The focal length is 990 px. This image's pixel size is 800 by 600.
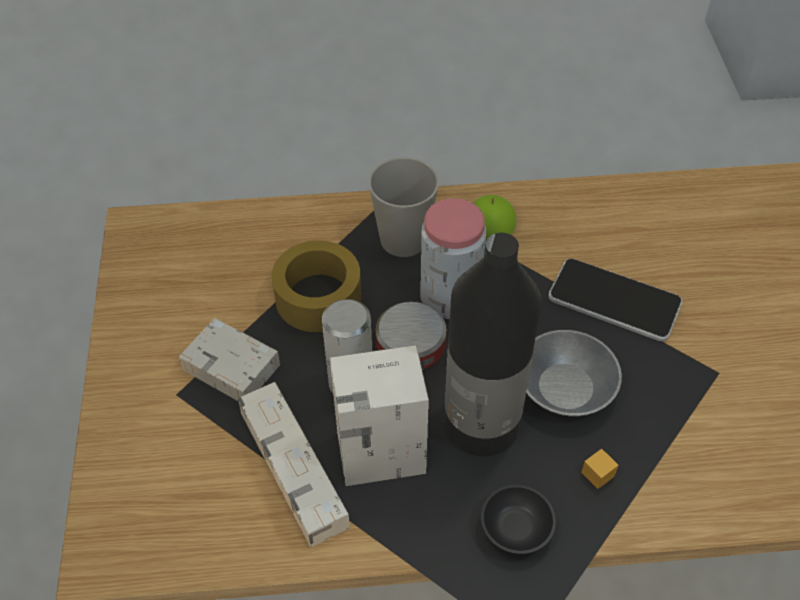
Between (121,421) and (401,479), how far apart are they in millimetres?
334

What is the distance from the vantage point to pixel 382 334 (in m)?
1.181

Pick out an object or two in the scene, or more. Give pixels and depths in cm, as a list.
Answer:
- box (229, 360): 116.5 cm
- cup (402, 190): 129.8 cm

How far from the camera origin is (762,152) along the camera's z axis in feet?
7.644

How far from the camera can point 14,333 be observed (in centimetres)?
201.1

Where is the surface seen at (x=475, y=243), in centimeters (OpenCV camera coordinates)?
(8.7, -6.5, 114.1)

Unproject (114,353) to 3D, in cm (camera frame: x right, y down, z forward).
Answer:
(-34.9, 6.5, 120.9)

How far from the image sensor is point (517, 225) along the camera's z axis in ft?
4.387

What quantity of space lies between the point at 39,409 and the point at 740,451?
52.32 inches

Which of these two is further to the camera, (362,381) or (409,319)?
(409,319)

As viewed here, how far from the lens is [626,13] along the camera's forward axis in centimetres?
266.5

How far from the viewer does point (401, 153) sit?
233.3cm

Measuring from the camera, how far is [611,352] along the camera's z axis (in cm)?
116.4

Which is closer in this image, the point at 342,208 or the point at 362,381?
the point at 362,381

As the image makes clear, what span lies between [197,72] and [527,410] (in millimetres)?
1674

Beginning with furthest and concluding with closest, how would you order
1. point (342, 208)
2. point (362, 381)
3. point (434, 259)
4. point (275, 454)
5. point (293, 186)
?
1. point (293, 186)
2. point (342, 208)
3. point (434, 259)
4. point (275, 454)
5. point (362, 381)

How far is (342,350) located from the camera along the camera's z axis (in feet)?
3.542

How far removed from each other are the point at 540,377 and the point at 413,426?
0.225 m
